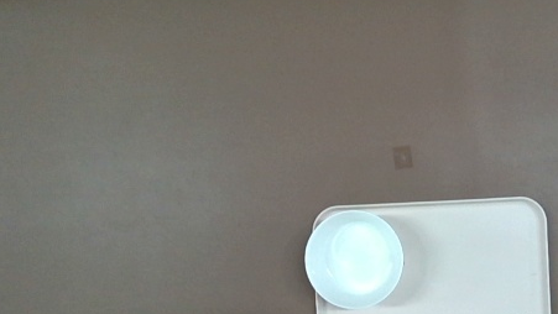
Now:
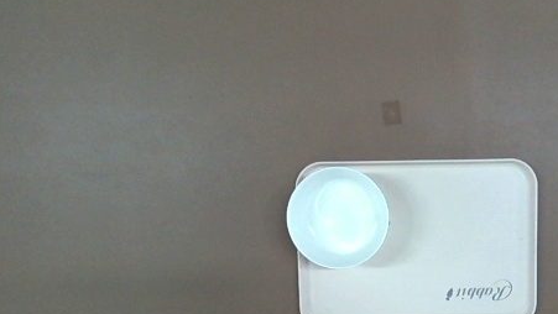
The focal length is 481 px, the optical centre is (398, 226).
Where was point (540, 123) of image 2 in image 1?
[546, 161]
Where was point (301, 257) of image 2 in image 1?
[319, 299]
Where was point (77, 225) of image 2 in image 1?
[105, 273]
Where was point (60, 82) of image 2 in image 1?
[92, 139]
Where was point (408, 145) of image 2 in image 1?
[420, 187]
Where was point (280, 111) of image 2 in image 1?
[297, 159]
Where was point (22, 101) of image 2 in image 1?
[58, 159]
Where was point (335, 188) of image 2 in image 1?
[351, 230]
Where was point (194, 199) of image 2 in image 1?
[216, 245]
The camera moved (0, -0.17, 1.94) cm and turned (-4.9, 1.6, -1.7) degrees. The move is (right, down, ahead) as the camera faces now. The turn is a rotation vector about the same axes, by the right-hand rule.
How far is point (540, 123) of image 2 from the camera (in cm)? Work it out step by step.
Same point in image 1: (546, 161)
Lens distortion: small
Without the rotation = (546, 161) rotated by (4.9, -1.6, 1.7) degrees = (536, 124)
Shift in x = 536 - 540 = -4 px, too small to triangulate
Estimated depth ≈ 60.9 cm
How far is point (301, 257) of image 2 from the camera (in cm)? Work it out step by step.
Same point in image 1: (319, 299)
Lens distortion: small
Without the rotation = (319, 299) rotated by (4.9, -1.6, 1.7) degrees = (304, 255)
Shift in x = 304 - 301 = 3 px, too small to triangulate
Estimated depth ≈ 61.7 cm
